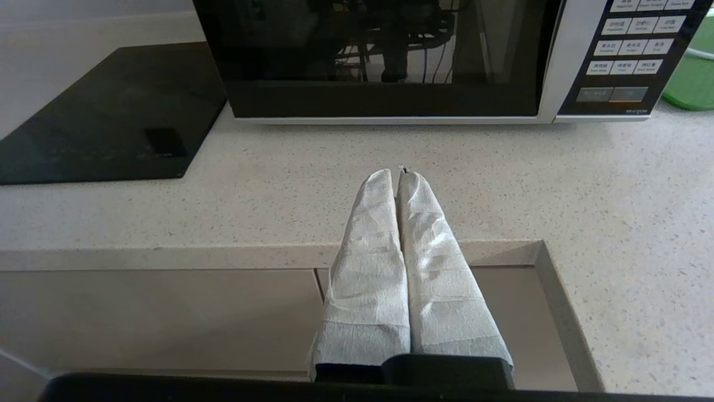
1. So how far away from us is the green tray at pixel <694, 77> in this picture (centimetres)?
46.5 cm
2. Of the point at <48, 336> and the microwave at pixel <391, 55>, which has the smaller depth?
the microwave at pixel <391, 55>
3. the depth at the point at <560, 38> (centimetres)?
35.4 cm
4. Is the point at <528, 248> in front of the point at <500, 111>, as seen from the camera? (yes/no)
yes
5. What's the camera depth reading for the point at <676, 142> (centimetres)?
42.4 cm
